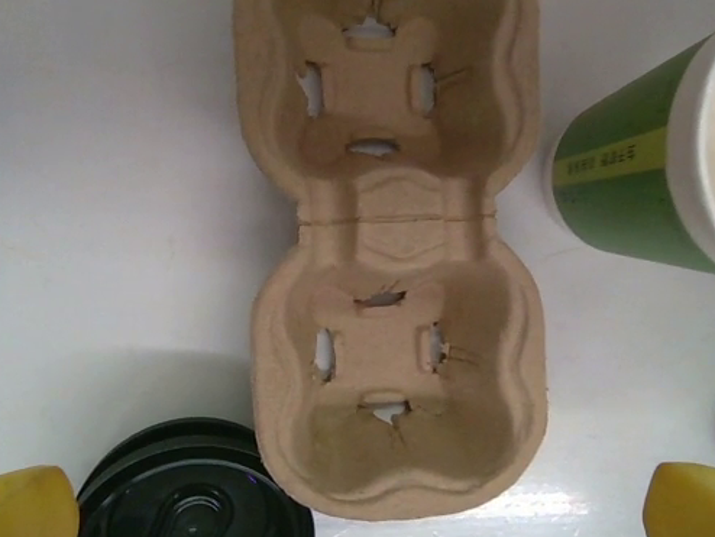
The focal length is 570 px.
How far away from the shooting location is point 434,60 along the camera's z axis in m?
0.235

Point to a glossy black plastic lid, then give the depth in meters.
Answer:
(190,530), 0.218 meters

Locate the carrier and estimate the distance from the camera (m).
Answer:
(392,226), 0.195 m

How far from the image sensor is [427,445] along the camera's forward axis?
0.221m

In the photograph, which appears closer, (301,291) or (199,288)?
(301,291)

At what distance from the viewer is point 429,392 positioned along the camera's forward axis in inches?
9.57

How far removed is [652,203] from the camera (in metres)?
0.173

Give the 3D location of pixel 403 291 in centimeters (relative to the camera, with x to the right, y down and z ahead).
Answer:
(1.9, 1.0, 24.2)

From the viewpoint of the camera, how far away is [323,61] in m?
0.230

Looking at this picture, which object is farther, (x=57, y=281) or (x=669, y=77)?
(x=57, y=281)

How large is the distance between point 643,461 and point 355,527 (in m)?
0.142

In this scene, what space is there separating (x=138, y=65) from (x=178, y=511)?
0.575 feet

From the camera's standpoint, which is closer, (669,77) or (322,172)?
(669,77)

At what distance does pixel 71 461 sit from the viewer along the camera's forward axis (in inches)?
8.94

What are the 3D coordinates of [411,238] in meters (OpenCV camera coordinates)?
(0.019, -0.010, 0.197)

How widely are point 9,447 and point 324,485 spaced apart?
0.130 meters

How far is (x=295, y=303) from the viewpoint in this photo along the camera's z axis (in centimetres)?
20.3

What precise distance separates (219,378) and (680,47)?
0.255 m

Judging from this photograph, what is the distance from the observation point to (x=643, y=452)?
0.887 feet
